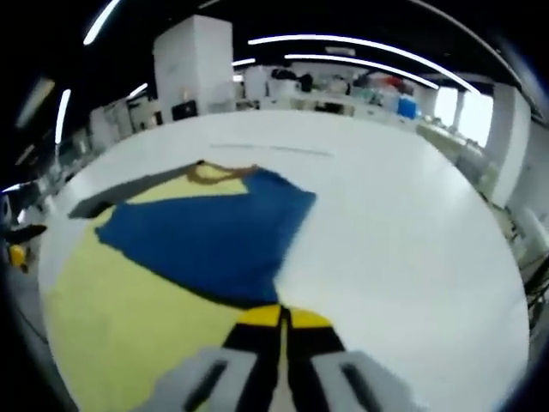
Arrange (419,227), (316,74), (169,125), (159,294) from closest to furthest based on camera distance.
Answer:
1. (159,294)
2. (419,227)
3. (169,125)
4. (316,74)

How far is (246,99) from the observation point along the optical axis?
1942 millimetres

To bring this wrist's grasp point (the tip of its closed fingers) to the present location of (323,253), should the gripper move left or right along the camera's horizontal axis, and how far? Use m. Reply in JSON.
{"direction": "right", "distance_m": 0.027}

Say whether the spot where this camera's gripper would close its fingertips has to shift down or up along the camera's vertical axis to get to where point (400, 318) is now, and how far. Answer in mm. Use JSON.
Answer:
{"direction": "down", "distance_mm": 21}

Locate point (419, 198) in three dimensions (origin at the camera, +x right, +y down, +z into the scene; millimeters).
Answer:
(221, -38, 227)

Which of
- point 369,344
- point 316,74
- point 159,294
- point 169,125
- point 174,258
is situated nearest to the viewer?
point 369,344

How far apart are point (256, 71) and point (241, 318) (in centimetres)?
251.1

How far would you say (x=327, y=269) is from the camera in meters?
0.148

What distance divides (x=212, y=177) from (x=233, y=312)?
217 mm

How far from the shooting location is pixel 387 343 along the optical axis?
94 mm

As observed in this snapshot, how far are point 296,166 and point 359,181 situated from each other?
0.357ft

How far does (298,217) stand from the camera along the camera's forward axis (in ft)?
0.623

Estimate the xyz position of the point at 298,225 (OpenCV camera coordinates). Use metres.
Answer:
(0.017, 0.003, 0.183)

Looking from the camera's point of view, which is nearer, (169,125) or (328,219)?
(328,219)

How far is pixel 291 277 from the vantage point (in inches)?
5.65

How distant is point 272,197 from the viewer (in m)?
0.218

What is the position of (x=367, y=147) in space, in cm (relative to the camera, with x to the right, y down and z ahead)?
(21.8, -19.1, 39.4)

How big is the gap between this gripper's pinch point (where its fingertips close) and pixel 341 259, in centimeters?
5.5

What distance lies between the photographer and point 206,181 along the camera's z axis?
25.9 cm

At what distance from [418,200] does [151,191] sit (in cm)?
44.4

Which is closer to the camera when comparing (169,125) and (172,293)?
(172,293)

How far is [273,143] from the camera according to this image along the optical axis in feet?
1.278

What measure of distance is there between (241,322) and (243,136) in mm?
485

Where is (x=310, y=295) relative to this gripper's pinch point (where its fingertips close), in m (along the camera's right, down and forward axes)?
(0.011, 0.001, 0.003)

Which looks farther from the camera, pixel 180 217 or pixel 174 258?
pixel 180 217

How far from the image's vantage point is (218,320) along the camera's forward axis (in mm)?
114

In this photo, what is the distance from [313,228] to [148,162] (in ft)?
1.603
